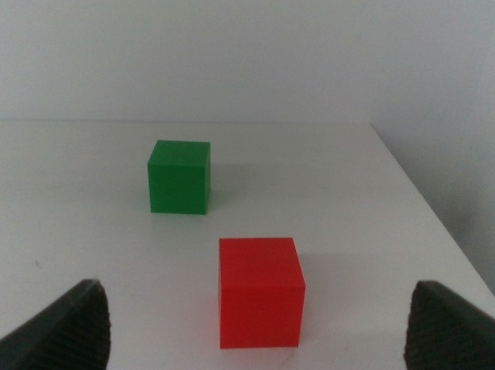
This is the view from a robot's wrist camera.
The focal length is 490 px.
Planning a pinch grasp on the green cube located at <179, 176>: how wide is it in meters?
0.055 m.

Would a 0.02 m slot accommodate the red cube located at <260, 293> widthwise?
No.

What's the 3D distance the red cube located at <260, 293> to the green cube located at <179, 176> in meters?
0.169 m.

